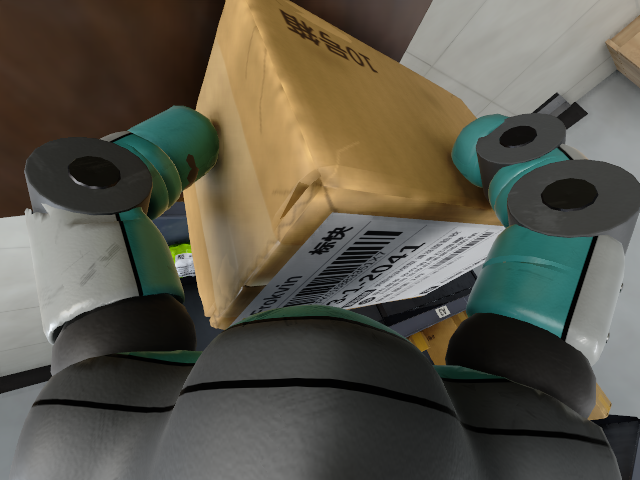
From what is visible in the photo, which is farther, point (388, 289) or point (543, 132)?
point (388, 289)

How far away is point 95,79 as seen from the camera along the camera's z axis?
12.8 cm

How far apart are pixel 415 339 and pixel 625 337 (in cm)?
189.8

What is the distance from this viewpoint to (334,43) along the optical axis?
0.341 feet

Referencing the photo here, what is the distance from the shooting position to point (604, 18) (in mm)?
1344

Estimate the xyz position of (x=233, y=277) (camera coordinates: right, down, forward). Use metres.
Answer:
(-0.026, 0.011, 0.090)

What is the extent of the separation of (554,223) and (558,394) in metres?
0.034

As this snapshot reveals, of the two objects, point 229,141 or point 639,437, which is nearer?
point 229,141

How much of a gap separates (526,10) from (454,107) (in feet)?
4.776

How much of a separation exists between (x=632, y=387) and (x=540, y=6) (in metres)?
2.217

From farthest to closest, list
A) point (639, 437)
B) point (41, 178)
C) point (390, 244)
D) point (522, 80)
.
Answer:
point (522, 80), point (639, 437), point (390, 244), point (41, 178)

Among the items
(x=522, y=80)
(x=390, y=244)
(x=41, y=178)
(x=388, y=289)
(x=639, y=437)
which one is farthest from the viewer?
(x=522, y=80)

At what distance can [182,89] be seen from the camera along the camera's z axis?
0.146m

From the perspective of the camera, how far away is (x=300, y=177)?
61 millimetres

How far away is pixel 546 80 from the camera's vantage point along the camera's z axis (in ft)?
5.237

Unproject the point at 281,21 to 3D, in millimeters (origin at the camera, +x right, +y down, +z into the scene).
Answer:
(-12, -65, 89)

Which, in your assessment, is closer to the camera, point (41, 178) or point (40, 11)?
point (41, 178)

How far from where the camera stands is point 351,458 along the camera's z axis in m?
0.026

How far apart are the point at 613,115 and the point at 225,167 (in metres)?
2.620

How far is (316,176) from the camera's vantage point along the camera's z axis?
0.062 meters

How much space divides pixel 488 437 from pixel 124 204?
8.0 cm

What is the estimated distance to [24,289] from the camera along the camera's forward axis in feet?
4.574

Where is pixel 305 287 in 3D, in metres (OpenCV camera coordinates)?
(-0.005, 0.016, 0.099)
